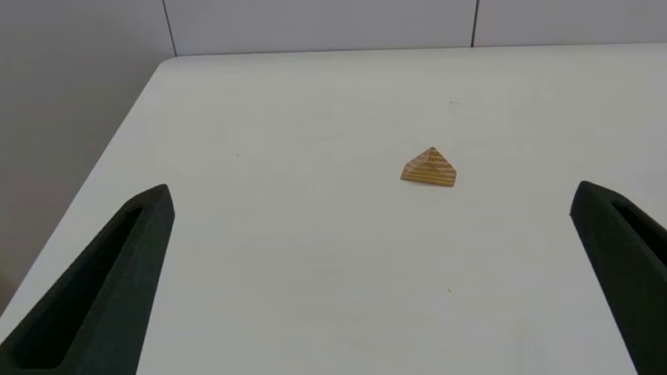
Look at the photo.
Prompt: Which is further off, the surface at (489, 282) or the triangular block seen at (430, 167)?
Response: The triangular block seen at (430, 167).

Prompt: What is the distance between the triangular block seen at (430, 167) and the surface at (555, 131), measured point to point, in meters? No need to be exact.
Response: 0.16 metres.

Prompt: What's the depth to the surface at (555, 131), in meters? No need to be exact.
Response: 0.54 metres.

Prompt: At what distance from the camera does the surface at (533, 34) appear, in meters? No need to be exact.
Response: 0.70 metres.

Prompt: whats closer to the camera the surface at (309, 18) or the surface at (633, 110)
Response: The surface at (633, 110).

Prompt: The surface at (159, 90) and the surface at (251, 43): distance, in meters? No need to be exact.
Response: 0.14 metres.

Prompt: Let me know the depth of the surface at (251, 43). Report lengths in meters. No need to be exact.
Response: 0.72 metres.

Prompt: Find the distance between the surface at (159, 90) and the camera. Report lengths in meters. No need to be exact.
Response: 0.65 metres.

